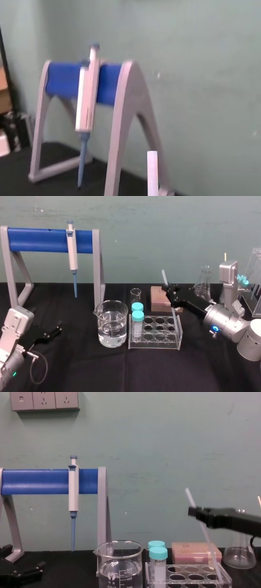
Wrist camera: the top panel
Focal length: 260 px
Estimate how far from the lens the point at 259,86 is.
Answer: 62.7 centimeters.
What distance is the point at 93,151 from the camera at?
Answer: Maybe 126.5 centimeters.
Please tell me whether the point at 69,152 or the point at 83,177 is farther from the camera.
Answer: The point at 69,152 is the more distant one.
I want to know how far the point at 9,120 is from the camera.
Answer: The depth is 170.8 centimeters.
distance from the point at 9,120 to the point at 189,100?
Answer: Straight line: 133.7 centimeters.
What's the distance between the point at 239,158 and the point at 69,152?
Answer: ~48.5 centimeters
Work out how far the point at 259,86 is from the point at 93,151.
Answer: I'd say 85.4 centimeters.
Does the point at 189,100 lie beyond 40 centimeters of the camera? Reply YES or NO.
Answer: YES
